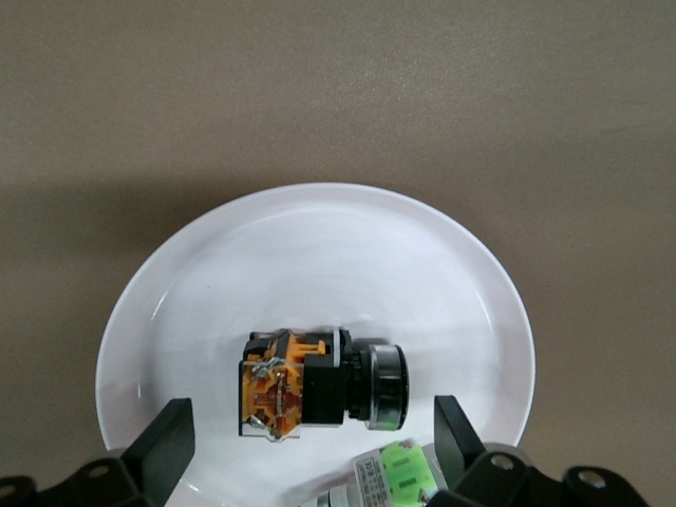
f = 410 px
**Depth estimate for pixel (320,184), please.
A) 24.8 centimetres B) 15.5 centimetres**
B) 15.5 centimetres

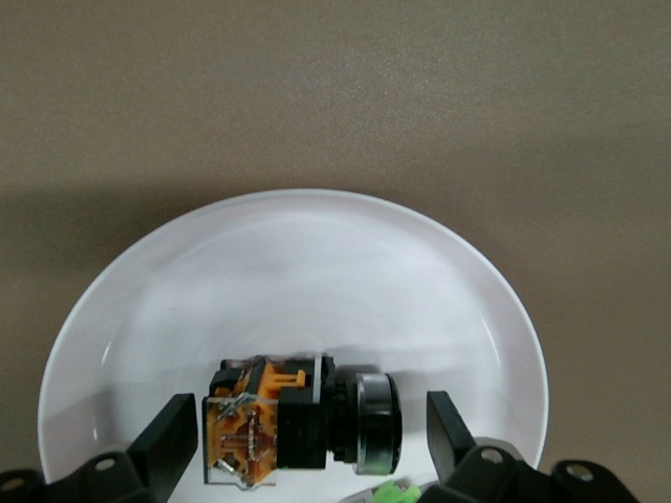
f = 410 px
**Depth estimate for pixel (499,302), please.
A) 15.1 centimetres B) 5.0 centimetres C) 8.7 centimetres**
A) 15.1 centimetres

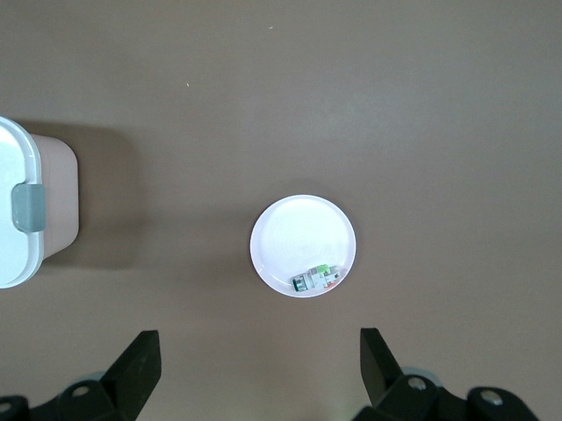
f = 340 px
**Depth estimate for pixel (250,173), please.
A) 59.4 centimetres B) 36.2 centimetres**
A) 59.4 centimetres

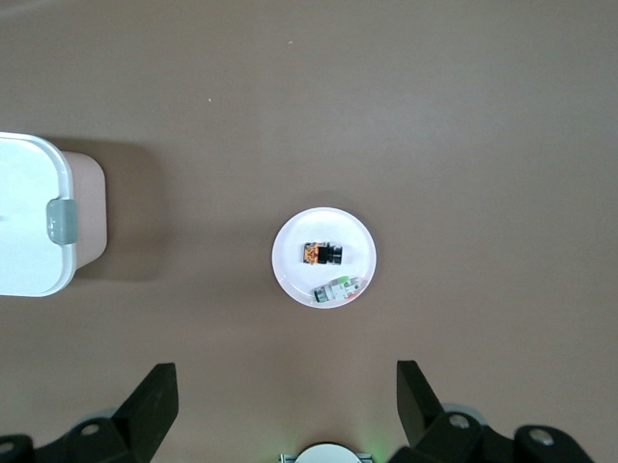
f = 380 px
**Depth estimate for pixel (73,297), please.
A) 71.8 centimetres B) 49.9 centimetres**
A) 71.8 centimetres

